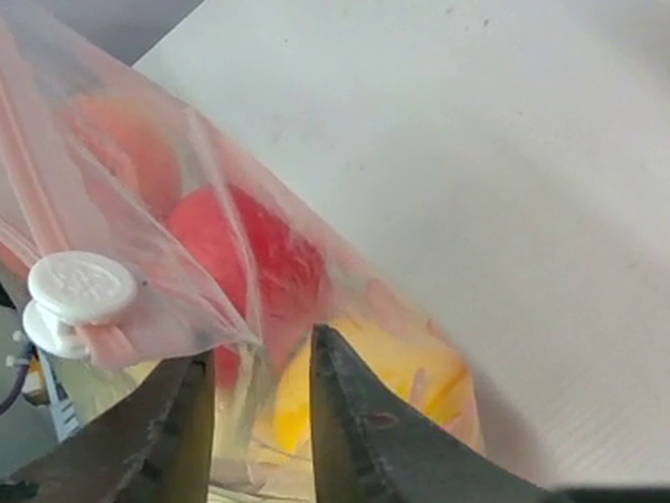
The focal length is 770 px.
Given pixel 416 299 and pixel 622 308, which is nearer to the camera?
pixel 622 308

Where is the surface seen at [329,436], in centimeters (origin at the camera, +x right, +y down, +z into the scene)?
(-0.1, 2.6, 10.8)

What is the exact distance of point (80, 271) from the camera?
5.02 inches

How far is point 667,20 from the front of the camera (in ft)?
1.484

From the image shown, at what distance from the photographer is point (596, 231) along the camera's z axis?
1.329ft

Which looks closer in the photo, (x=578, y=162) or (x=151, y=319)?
(x=151, y=319)

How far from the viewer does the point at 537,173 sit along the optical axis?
442 millimetres

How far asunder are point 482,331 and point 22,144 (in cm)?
30.1

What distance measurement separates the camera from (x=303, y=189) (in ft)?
1.729

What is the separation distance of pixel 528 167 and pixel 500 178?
1.7cm

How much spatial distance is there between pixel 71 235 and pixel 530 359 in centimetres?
29.3

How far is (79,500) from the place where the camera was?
0.222ft

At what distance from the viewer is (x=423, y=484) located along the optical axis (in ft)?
0.249

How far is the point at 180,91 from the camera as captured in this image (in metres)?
0.667

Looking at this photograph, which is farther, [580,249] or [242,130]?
[242,130]

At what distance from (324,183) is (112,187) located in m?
0.370

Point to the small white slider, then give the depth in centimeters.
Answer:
(82, 290), 12.4 centimeters

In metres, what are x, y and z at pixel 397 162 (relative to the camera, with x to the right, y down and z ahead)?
(0.039, -0.057, 0.498)
